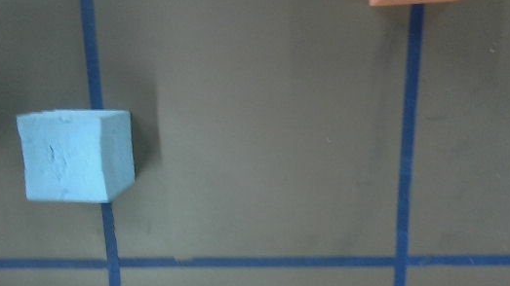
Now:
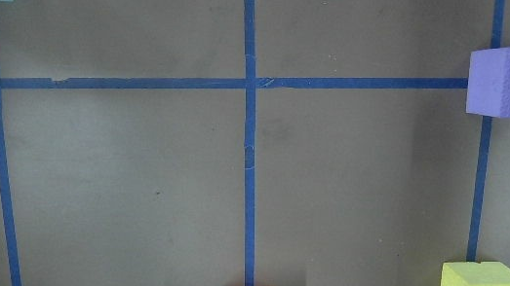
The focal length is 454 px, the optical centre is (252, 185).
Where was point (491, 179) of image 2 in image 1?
out of view
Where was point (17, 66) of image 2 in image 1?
[136, 245]
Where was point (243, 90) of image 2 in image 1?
[391, 269]
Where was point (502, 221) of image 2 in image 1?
out of view
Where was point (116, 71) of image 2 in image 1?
[246, 250]
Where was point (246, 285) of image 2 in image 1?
out of view
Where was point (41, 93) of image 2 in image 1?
[163, 272]
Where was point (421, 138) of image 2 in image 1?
out of view
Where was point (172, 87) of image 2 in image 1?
[309, 266]
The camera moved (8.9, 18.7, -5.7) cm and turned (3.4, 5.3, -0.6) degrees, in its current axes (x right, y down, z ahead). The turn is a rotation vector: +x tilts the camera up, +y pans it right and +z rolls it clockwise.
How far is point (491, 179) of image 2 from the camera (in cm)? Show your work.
Same point in image 1: out of view, so can't triangulate
Depth ~ 46.7 cm
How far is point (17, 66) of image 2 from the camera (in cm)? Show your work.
Same point in image 1: (136, 245)
Lens distortion: small
With the camera's turn undone = (136, 245) rotated by (-3.4, -5.3, 0.6) degrees = (88, 273)
Parallax in y = 273 - 66 = 207 px
Pixels from centre = 273 - 185 = 88 px
Depth = (focal length * move down - pixels from centre * move ahead) / parallax = (454 * 18.7 - 88 * (-5.7)) / 207 = (8489.8 - (-501.6)) / 207 = 8991.4 / 207 = 43.4 cm
